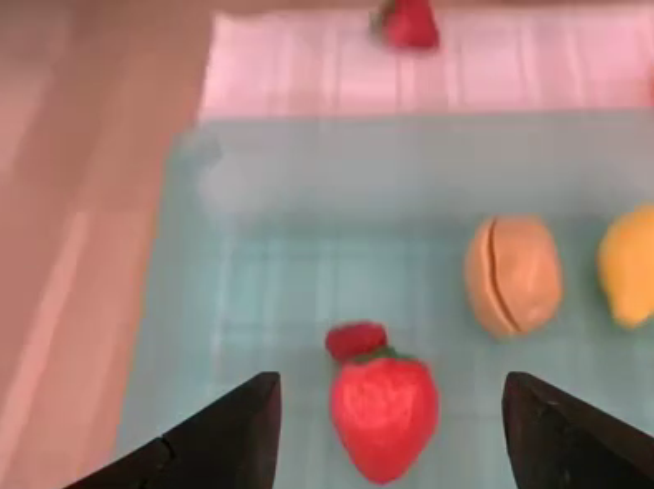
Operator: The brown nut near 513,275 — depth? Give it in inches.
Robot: around 9in
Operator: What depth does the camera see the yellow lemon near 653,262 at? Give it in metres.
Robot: around 0.22m
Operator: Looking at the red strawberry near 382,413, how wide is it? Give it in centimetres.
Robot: around 4cm
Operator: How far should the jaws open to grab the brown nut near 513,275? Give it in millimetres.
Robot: around 39mm
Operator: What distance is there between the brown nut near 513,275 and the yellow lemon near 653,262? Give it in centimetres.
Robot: around 6cm
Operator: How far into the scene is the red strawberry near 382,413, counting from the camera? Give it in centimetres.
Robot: around 19cm
